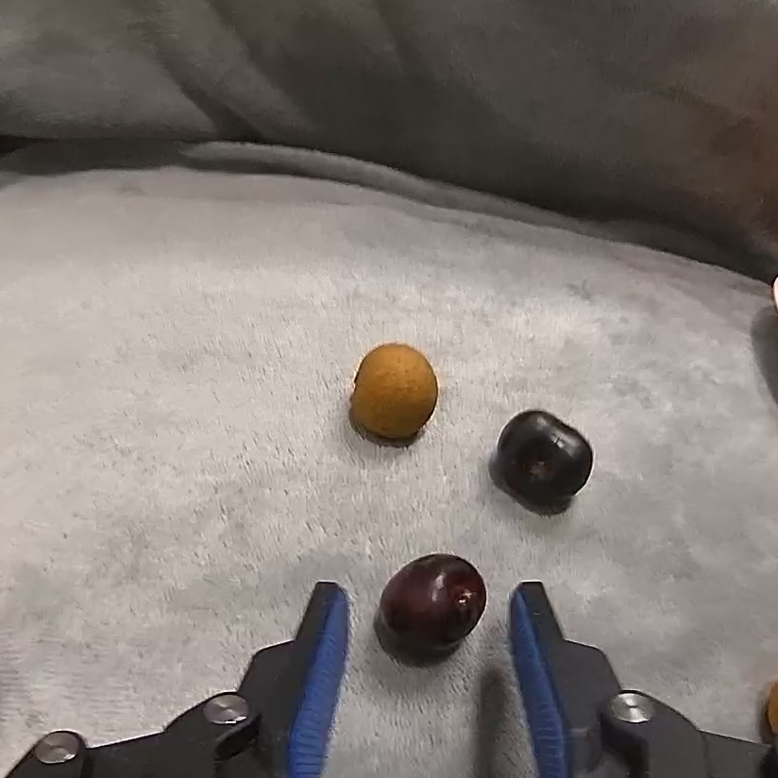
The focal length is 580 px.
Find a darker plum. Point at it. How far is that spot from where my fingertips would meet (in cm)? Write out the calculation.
Where the fingertips would meet: at (429, 600), depth ≈ 13.1 cm
Darker plum: at (544, 456), depth ≈ 15.3 cm
Forward = object depth − fingertip depth = 15.3 − 13.1 = 2.2 cm
Right of the fingertips ≈ 3.1 cm
Down from the fingertips ≈ -3.3 cm
Total distance = √(forward² + right² + down²) = √(2.2² + 3.1² + (-3.3)²) = 5.0 cm
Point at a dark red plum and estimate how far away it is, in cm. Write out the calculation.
Pixel: (431, 604)
Edges: (392, 576), (465, 637)
Apparent span = √((465 − 392)² + (637 − 576)²) = 95 px
Real span ≈ 2.0 cm
Distance = focal length × real span / apparent span = 580 × 2.0 / 95 = 12.2 cm
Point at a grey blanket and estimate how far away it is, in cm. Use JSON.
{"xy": [63, 407], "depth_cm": 14.2}
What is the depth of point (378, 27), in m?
0.202
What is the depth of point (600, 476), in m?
0.175
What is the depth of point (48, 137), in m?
0.204
